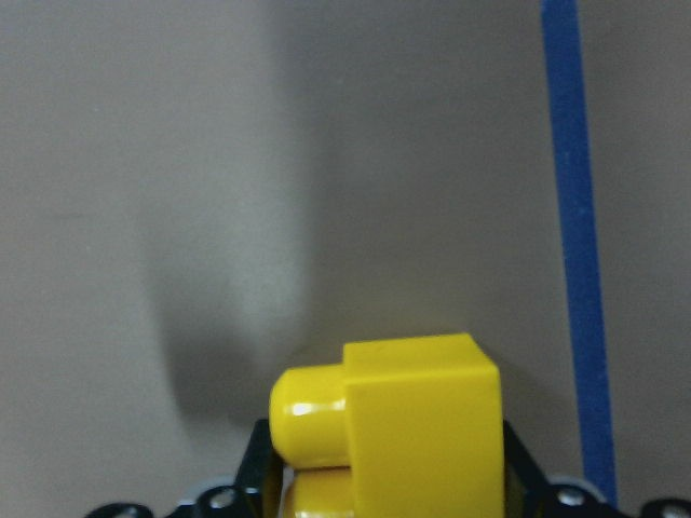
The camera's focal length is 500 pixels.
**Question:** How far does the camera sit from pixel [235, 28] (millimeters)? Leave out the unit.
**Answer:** 140

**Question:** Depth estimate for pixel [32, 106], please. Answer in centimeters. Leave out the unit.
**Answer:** 14.3

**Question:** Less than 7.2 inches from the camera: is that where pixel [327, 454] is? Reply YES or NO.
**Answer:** YES.

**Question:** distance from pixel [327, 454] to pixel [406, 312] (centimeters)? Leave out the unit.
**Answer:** 4.7

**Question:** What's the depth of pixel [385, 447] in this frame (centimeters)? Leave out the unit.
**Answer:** 12.0

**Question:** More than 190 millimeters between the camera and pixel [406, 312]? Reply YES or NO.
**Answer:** NO.

